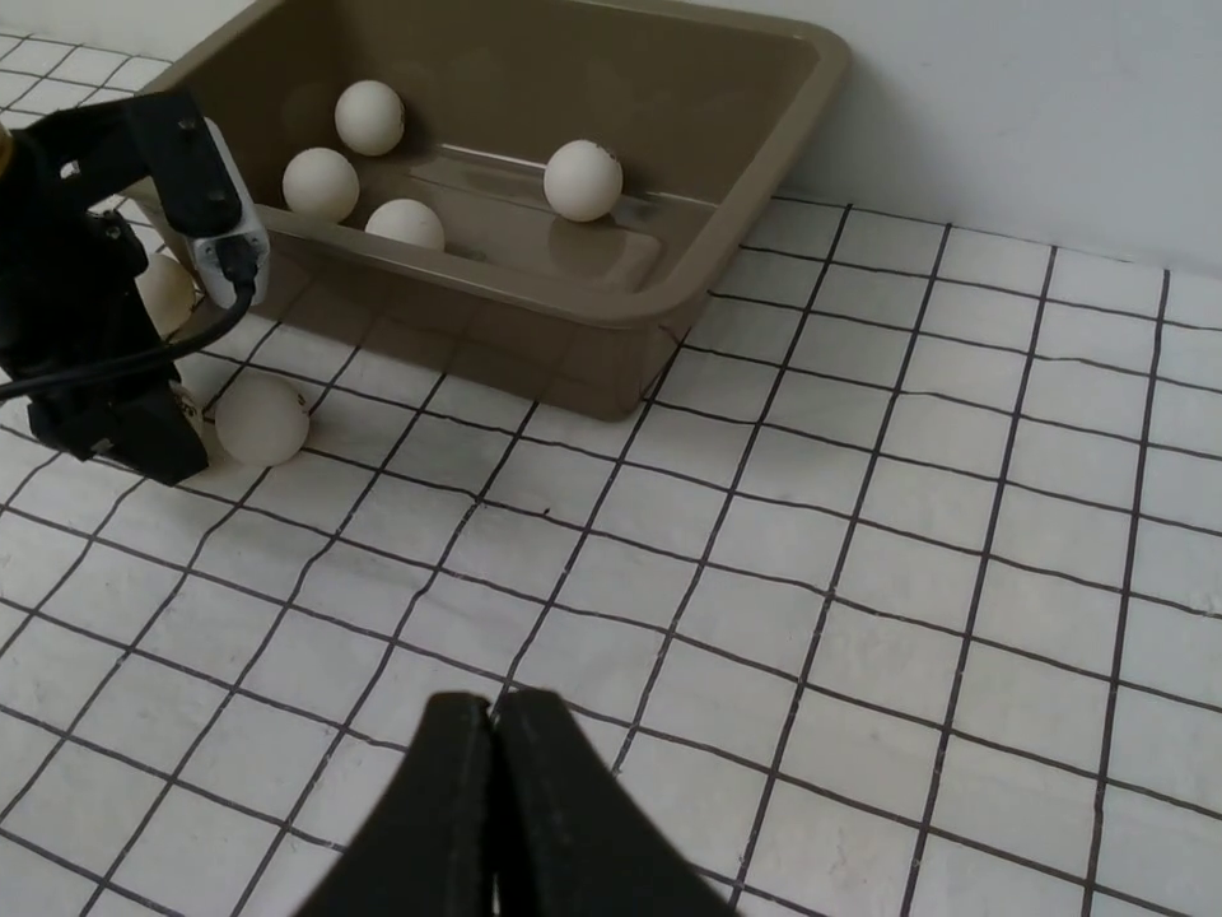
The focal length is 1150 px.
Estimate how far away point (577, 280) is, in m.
0.583
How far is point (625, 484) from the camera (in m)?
0.492
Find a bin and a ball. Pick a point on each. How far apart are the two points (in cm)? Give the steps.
Bin: at (550, 310), depth ≈ 44.0 cm
Ball: at (584, 170), depth ≈ 59.2 cm
Difference in the image plane ≈ 9.9 cm
Depth difference = 59.2 - 44.0 = 15.2 cm
Total distance = √(difference in the image plane² + depth difference²) = √(9.9² + 15.2²) = 18.1 cm
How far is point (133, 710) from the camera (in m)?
0.441
